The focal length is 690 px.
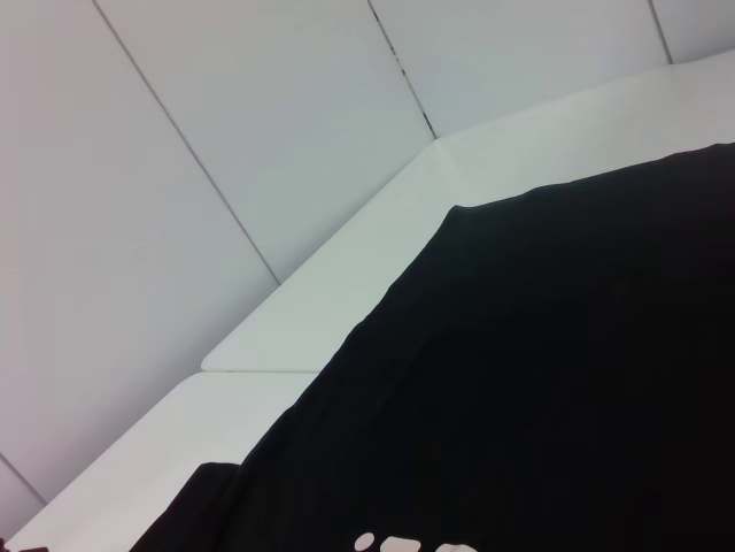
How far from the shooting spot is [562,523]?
0.358m

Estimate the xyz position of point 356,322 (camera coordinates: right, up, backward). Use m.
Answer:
(-0.018, -0.045, -0.706)

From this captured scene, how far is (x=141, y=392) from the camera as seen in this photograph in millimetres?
840

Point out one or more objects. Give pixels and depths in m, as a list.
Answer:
- wall (173, 151): 0.872 m
- shirt (551, 381): 0.460 m

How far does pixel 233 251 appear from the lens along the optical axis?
0.927 metres

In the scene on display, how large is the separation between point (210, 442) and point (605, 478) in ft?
1.281

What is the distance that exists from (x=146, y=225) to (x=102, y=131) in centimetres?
11.8

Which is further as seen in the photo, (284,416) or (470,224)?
(470,224)

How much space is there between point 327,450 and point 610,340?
0.219m

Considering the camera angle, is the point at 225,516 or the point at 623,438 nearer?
the point at 623,438

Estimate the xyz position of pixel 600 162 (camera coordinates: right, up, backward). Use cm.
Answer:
(23.7, 12.2, -73.4)

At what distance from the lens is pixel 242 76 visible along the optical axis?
3.077ft

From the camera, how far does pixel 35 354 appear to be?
2.501ft

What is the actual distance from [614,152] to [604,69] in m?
0.245

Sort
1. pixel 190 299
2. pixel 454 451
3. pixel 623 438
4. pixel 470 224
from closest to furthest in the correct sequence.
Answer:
pixel 623 438 → pixel 454 451 → pixel 470 224 → pixel 190 299

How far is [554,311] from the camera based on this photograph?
1.744 feet

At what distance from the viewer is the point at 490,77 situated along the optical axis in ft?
3.388

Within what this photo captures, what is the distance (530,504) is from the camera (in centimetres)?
38.1
